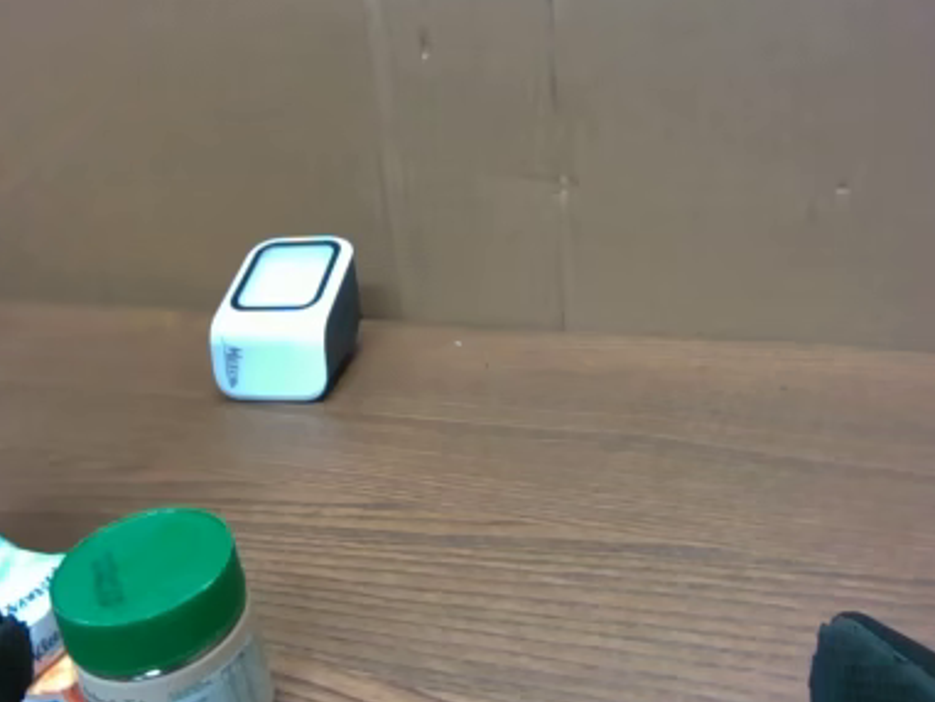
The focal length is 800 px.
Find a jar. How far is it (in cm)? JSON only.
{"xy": [150, 597], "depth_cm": 26.9}
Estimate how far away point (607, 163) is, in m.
0.584
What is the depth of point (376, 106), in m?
0.636
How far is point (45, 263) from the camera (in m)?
0.874
